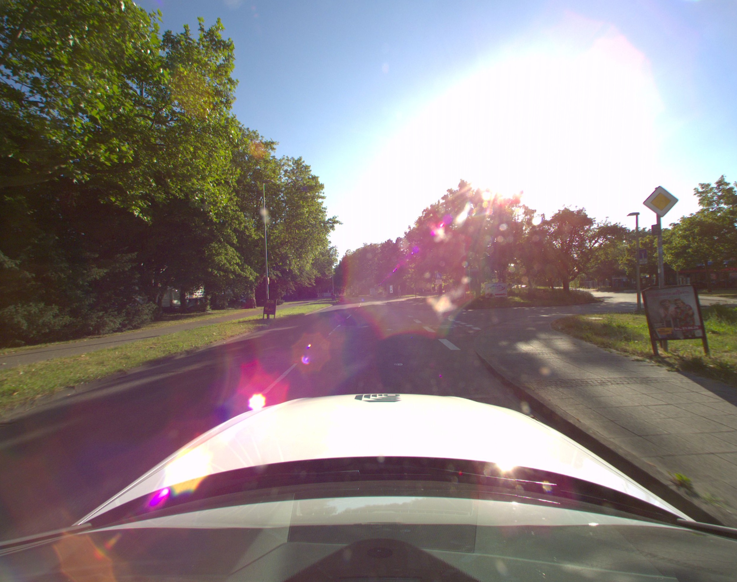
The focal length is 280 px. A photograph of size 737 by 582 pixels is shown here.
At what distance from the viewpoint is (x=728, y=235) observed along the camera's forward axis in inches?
901

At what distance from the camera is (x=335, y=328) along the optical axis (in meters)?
12.1

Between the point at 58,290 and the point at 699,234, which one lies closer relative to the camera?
the point at 58,290

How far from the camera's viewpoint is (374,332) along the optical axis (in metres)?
10.3

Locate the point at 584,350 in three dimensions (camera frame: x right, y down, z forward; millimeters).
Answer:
(4418, 1269, 5774)

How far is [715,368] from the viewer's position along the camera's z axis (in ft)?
13.1

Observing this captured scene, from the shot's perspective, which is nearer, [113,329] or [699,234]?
[113,329]

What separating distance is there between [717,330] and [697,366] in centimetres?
433

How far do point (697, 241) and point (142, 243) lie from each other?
151 feet

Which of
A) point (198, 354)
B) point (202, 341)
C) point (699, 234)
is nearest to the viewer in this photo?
point (198, 354)

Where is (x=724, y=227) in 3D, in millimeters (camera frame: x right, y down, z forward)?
(28660, -5015, 22560)

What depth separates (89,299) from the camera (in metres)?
11.5

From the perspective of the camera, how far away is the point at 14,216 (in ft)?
35.4

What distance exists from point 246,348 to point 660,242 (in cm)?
4259

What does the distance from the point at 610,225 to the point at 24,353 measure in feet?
140

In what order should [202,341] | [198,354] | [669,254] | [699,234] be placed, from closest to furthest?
[198,354], [202,341], [699,234], [669,254]

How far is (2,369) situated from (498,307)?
24.0m

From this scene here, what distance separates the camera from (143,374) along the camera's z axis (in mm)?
6146

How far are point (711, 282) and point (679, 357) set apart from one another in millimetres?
41302

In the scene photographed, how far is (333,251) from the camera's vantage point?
2869 inches

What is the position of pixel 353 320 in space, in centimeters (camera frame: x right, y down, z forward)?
(-112, 172, 1541)

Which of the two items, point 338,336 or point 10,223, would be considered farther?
point 10,223

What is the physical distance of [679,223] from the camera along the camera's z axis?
2831cm
